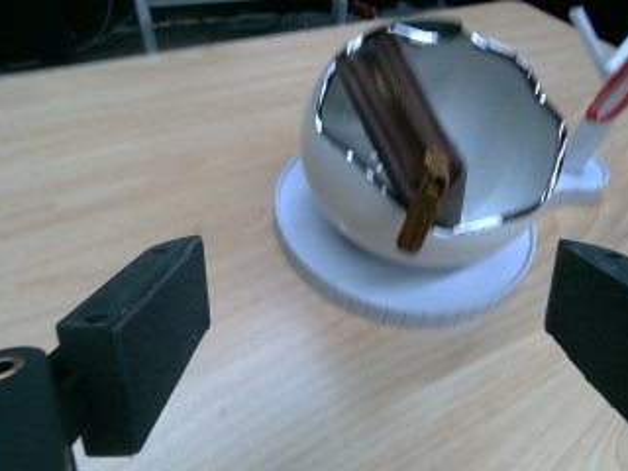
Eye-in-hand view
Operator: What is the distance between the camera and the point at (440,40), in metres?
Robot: Maybe 0.209 m.
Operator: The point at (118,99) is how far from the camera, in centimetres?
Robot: About 36.3 cm.
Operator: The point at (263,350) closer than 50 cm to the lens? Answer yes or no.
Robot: Yes
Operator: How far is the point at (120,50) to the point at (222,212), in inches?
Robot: Around 71.6 in.
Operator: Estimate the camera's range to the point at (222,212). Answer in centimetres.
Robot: That's 28.2 cm.
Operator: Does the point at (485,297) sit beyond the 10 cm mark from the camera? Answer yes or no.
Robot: Yes
